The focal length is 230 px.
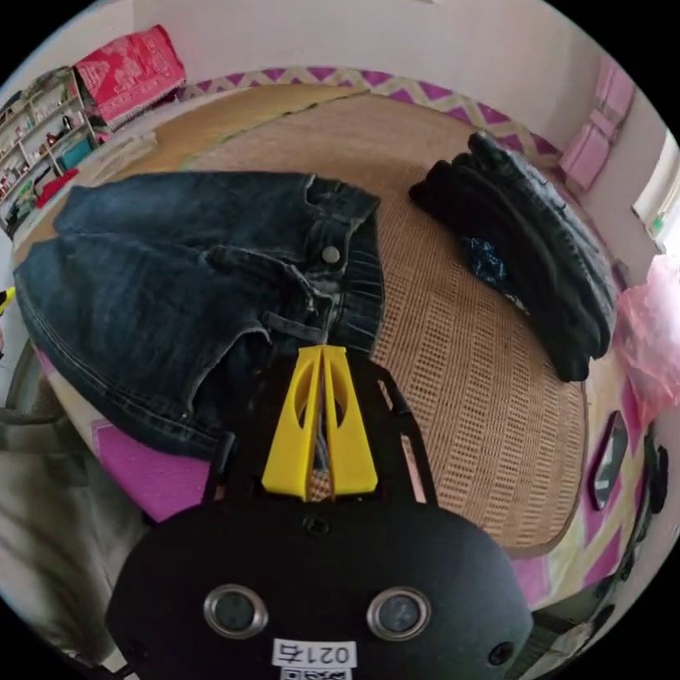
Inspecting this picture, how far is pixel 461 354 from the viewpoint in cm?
31.7

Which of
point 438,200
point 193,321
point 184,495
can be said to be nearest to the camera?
point 184,495

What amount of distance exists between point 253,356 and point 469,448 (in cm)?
31.3

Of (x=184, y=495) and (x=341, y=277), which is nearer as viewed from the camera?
(x=184, y=495)

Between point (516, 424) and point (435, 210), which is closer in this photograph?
point (516, 424)

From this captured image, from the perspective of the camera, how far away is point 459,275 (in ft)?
1.248

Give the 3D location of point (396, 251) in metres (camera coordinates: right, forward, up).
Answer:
(0.101, 0.384, 0.156)

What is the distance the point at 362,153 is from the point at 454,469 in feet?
2.586

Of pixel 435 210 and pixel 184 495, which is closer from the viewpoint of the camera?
pixel 184 495

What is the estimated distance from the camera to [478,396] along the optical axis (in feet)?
0.962

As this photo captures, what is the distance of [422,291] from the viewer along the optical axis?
0.355 metres

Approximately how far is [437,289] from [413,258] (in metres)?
0.071

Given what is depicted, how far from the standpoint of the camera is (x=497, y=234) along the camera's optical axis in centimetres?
32.3

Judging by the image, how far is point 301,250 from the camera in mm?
351

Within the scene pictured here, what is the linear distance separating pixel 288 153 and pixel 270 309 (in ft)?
1.787

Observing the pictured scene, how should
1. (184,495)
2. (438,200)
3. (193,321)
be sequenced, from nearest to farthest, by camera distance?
(184,495) → (193,321) → (438,200)

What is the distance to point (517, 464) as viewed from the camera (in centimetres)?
25.6

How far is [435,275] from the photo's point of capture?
1.222 feet

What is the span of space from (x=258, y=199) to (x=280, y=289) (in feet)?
0.796

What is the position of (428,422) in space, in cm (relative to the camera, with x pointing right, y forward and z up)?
(11.5, 27.3, -10.5)

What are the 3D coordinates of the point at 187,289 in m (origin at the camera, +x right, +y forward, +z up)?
(-0.236, 0.304, 0.081)

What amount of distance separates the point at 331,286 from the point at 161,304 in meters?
0.263

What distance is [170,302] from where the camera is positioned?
28.5 centimetres
